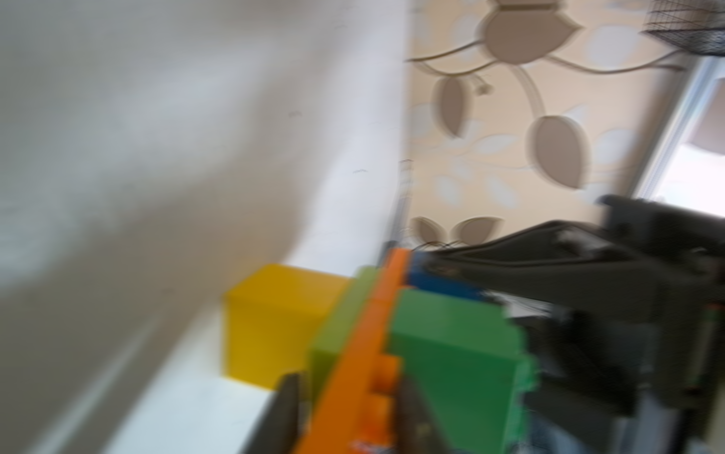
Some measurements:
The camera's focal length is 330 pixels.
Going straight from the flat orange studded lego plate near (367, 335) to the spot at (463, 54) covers 55.8 cm.
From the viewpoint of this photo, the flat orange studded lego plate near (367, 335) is 9.6 cm away.
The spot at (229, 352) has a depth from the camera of 11.9 cm.
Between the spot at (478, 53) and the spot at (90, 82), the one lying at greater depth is the spot at (478, 53).
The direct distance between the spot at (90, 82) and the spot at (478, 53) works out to 58.4 cm.
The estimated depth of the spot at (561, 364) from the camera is 15.8 cm.
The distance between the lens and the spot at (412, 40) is 54.2 cm.
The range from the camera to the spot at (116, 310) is 7.4 cm.
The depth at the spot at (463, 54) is 53.8 cm.
